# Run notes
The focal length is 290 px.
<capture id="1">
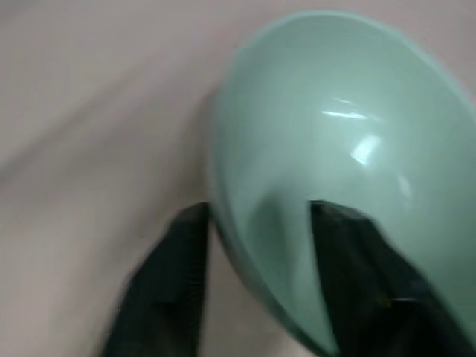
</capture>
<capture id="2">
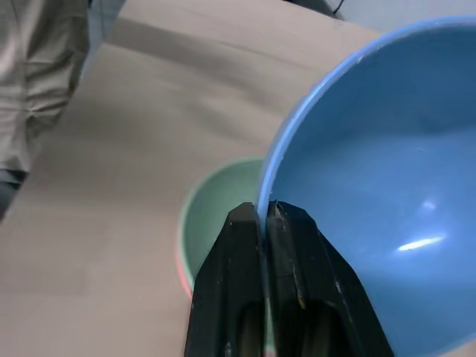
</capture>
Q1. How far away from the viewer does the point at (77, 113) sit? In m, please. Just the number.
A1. 0.300

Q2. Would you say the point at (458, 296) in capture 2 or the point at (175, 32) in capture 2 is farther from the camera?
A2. point at (175, 32) in capture 2

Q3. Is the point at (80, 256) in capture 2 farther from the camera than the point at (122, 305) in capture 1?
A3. Yes

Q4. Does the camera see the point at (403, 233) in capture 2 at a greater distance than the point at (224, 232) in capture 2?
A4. Yes

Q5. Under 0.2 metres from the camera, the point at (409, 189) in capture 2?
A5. Yes

